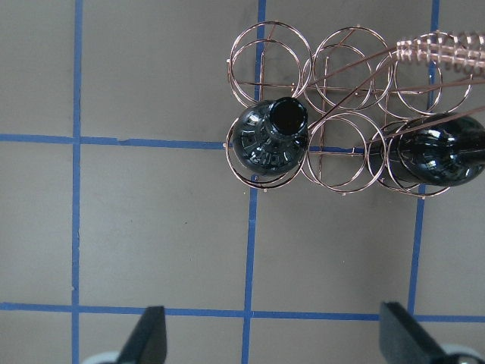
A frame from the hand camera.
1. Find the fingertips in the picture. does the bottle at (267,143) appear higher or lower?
higher
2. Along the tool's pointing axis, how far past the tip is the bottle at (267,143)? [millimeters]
143mm
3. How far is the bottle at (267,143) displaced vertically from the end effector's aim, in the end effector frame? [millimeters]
up: 78mm
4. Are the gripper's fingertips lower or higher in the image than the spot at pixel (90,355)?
higher
